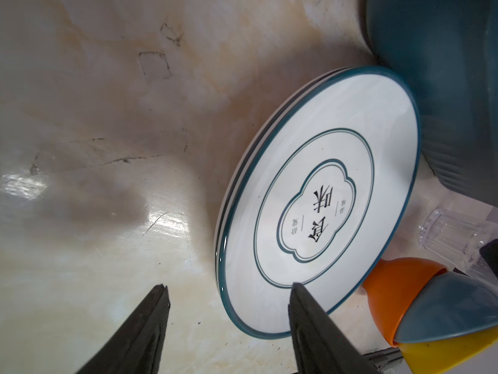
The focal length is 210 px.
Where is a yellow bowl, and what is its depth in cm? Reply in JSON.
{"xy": [431, 357], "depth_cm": 20.8}
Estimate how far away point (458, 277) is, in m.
0.227
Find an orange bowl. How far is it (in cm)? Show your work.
Location: (394, 283)
Endpoints: (374, 322), (417, 257)
Size in the image = √((417 - 374)² + (322 - 257)²) = 78 px
Real size ≈ 9.2 cm
Depth = focal length · real size / size in the image = 210 · 9.2 / 78 = 24.8 cm
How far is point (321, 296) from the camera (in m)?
0.200
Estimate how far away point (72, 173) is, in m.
0.096
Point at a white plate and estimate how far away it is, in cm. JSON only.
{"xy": [319, 189], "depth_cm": 16.2}
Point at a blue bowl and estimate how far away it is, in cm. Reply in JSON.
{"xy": [456, 307], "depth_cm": 20.5}
